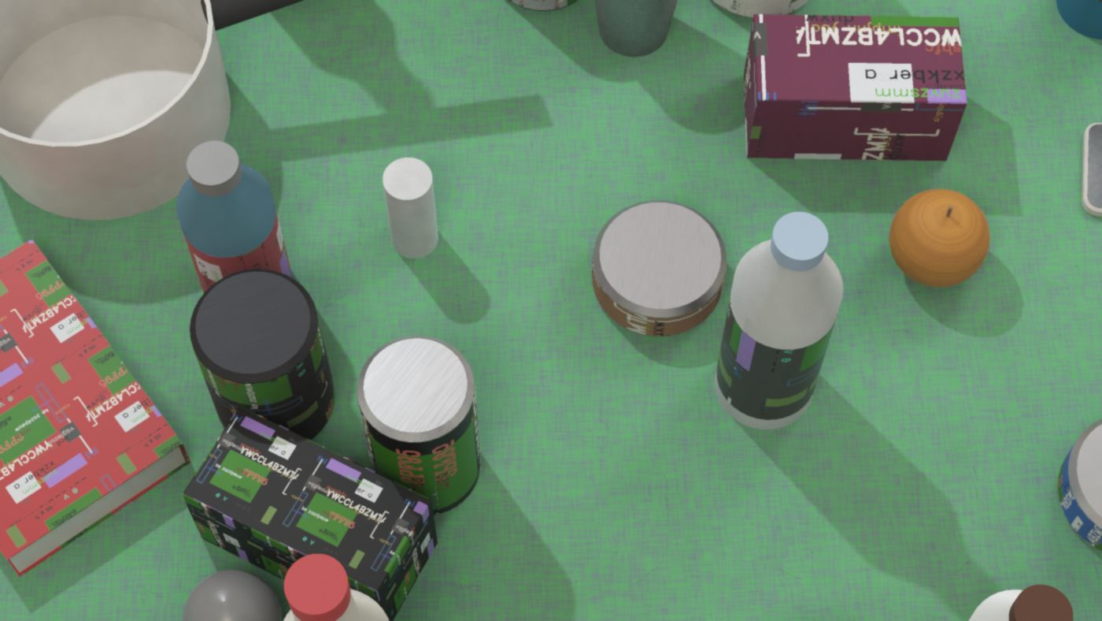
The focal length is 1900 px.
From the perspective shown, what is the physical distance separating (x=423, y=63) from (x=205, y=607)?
0.426 m

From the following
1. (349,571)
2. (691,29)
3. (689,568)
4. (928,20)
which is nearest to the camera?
(349,571)

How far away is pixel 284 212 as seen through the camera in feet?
4.118

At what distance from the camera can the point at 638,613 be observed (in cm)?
113.1

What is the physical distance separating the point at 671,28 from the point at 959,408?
336 millimetres

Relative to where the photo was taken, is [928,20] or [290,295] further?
[928,20]

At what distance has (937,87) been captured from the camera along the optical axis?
1217mm

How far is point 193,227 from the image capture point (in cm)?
112.2

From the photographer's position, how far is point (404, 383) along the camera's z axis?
1.064 meters

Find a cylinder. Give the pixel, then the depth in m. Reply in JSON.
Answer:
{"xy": [411, 207], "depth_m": 1.182}

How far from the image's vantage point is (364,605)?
0.960 m

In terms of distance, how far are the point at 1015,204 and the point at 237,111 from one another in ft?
1.727

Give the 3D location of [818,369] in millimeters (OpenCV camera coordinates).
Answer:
(160, 36, 1139)

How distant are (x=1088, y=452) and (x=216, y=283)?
1.734ft

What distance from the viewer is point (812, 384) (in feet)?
3.787

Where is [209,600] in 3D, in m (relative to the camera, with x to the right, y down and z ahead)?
(-0.193, 0.164, 1.076)

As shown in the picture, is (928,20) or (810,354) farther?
(928,20)

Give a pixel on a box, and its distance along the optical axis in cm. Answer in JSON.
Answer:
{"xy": [309, 509], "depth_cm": 108.2}

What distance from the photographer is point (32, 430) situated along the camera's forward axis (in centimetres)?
115.0
